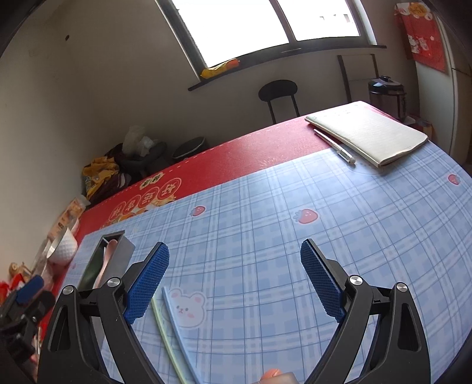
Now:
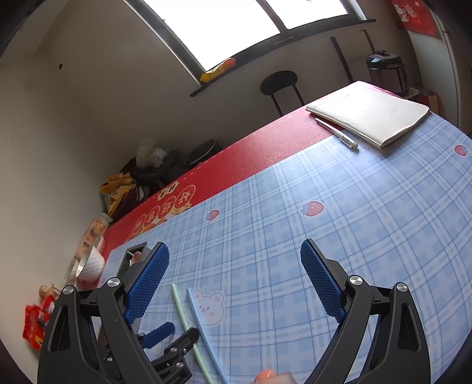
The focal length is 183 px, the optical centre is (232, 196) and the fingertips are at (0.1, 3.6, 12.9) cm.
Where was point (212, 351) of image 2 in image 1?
[188, 355]
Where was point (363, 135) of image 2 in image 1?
[362, 151]
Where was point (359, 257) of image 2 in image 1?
[352, 268]
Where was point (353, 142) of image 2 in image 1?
[351, 157]
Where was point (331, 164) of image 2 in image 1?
[327, 175]
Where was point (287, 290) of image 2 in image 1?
[276, 297]
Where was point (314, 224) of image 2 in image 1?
[307, 231]
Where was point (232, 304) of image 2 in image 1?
[215, 307]
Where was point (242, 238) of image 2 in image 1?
[228, 238]
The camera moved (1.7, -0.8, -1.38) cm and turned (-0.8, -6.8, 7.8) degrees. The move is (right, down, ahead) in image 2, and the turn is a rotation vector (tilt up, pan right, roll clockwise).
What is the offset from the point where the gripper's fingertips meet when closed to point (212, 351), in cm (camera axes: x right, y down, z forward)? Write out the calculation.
Match in image 1: (188, 355)
Lens distortion: significant, but it mostly cancels in the depth
With the camera's turn undone = (188, 355) rotated by (0.8, 6.8, -7.8) degrees = (232, 351)
Parallax in x = 232 − 212 = 20 px
Pixels from centre = 232 − 232 = 0 px
Depth = (focal length × move right − pixels from centre × move ahead) ÷ parallax = (183 × 1.7 − 0 × (-1.38)) ÷ 20 = (311.1 − 0) ÷ 20 = 311.1 ÷ 20 = 15.6 cm
Right of the camera ≈ -2.4 cm
Down from the camera ≈ 18.1 cm
From the fingertips = (right, down, depth) − fingertips = (-2.4, 18.1, 15.6) − (0.1, 3.6, 12.9) = (-2.5, 14.5, 2.7) cm
Would closing now pinch that exact spot? no
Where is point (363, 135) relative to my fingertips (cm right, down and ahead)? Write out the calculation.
Match in image 1: (362, 151)
Lens distortion: too large to triangulate
Depth ≈ 21.8 cm
Right of the camera ≈ 20.3 cm
Down from the camera ≈ -9.6 cm
From the fingertips = (right, down, depth) − fingertips = (20.3, -9.6, 21.8) − (0.1, 3.6, 12.9) = (20.2, -13.2, 8.9) cm
Would closing now pinch that exact spot? no
